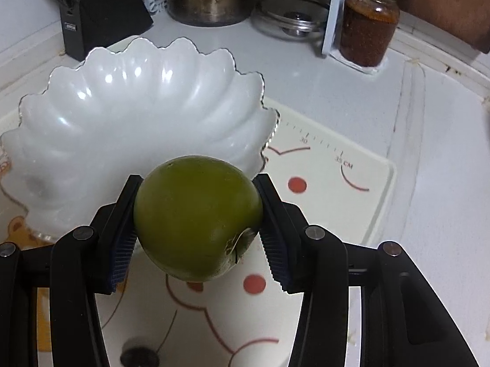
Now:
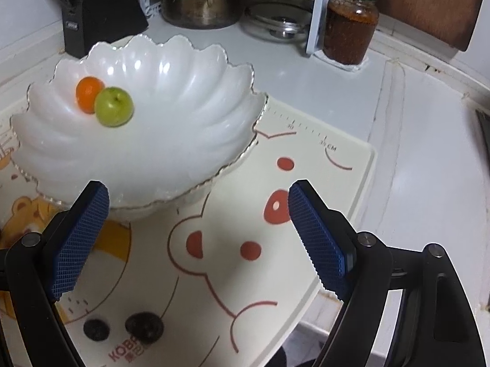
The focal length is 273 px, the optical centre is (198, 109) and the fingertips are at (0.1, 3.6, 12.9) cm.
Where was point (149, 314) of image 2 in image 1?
[145, 349]
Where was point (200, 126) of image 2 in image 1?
[205, 141]
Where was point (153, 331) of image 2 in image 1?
[149, 365]
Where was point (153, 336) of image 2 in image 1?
out of view
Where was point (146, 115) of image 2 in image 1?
[147, 127]
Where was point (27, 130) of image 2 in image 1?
[19, 147]
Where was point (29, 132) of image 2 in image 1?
[21, 149]
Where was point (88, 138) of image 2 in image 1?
[85, 153]
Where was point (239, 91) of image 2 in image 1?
[247, 103]
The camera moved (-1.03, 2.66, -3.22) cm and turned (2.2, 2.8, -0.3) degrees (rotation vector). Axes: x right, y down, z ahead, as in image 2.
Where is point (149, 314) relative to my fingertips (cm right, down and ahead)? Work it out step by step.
Same point in image 1: (145, 349)
Lens distortion: too large to triangulate
Depth ≈ 16.2 cm
Right of the camera ≈ -3.7 cm
Down from the camera ≈ 15.7 cm
Offset = (right, down, depth) − fingertips = (-3.7, 15.7, 16.2) − (0.1, 3.6, 12.9) = (-3.8, 12.1, 3.3) cm
Between the fingers? no
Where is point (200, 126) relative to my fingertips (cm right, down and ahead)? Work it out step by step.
Same point in image 1: (205, 141)
Lens distortion: small
Corrected for the turn = (205, 141) rotated by (-2.2, -2.8, 0.3) degrees = (191, 152)
Parallax in y = 152 − 126 = 26 px
Pixels from centre = 152 − 109 = 43 px
Depth = (focal length × move down − pixels from centre × move ahead) ÷ parallax = (273 × 2.66 − 43 × (-3.22)) ÷ 26 = (726.18 − (-138.46)) ÷ 26 = 864.64 ÷ 26 = 33.3 cm
Right of the camera = (x − centre x) × depth ÷ focal length = (200 − 198) × 33.3 ÷ 273 = 0.2 cm
Down from the camera = (y − centre y) × depth ÷ focal length = (126 − 109) × 33.3 ÷ 273 = 2.1 cm
Offset = (right, down, depth) − fingertips = (0.2, 2.1, 33.3) − (0.1, 3.6, 12.9) = (0.1, -1.5, 20.4) cm
Between the fingers? no
